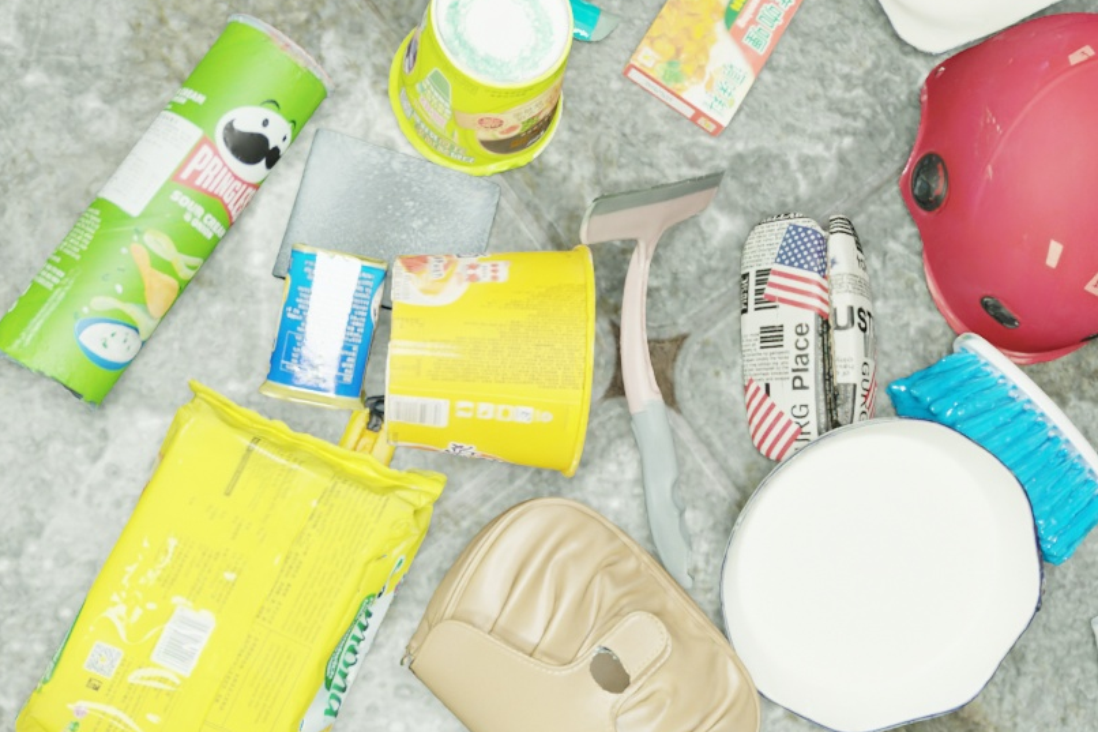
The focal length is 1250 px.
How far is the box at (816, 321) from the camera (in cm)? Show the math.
Endpoints: (774, 217), (785, 458)
True size ≈ 15.9 cm
Apparent size = √((785 - 774)² + (458 - 217)²) = 241 px
Distance = focal length × true size / apparent size = 1250 × 15.9 / 241 = 82.5 cm
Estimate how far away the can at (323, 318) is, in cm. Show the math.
Endpoints: (339, 252), (311, 404)
True size ≈ 8.7 cm
Apparent size = √((339 - 311)² + (404 - 252)²) = 155 px
Distance = focal length × true size / apparent size = 1250 × 8.7 / 155 = 70.2 cm
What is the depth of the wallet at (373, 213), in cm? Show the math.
Endpoints: (293, 202), (498, 202)
True size ≈ 12.6 cm
Apparent size = 498 - 293 = 205 px
Distance = focal length × true size / apparent size = 1250 × 12.6 / 205 = 76.8 cm
